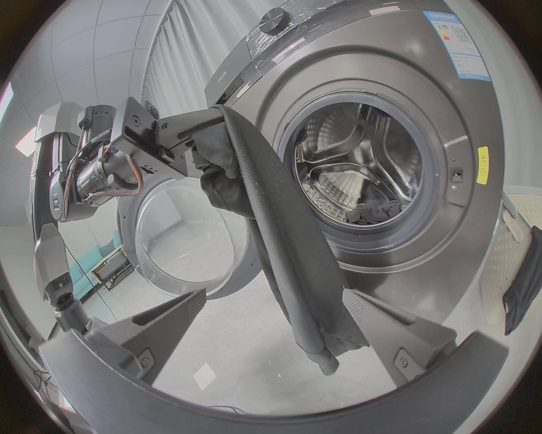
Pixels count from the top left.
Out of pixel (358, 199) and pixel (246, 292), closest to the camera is pixel (358, 199).
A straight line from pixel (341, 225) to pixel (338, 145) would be 29.6 cm long.
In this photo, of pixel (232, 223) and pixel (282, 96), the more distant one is pixel (232, 223).
